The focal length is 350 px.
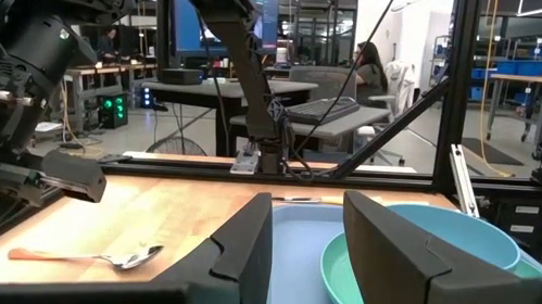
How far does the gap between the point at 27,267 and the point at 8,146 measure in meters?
0.277

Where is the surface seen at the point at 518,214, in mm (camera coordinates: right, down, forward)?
(529, 133, 747)

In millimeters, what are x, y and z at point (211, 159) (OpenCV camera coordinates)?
(-151, 17, 892)

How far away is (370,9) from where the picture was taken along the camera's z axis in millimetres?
5406

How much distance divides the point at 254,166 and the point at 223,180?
8.1 centimetres

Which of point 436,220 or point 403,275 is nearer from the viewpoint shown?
point 403,275

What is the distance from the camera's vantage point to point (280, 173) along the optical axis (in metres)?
0.772

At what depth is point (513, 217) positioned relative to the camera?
74.9 cm

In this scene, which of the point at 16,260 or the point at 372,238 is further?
the point at 16,260

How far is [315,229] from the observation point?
1.842 ft

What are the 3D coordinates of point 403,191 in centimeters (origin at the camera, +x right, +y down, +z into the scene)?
(28.1, 8.4, 74.7)

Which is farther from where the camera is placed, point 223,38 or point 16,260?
point 223,38

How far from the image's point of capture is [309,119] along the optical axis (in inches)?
42.86

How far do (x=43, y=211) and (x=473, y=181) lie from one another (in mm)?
851

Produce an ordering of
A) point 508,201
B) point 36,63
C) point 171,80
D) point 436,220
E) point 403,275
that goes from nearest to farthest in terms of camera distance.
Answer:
1. point 403,275
2. point 36,63
3. point 436,220
4. point 508,201
5. point 171,80

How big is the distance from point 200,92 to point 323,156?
534mm

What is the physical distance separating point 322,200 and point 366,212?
59.9 cm

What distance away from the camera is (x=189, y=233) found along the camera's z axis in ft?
1.784

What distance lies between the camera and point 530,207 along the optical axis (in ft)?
2.435

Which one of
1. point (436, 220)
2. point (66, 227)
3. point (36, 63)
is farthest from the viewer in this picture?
point (66, 227)

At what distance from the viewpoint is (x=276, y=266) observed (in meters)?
0.463

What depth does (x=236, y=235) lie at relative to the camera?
77 mm

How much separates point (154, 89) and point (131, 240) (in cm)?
94.6
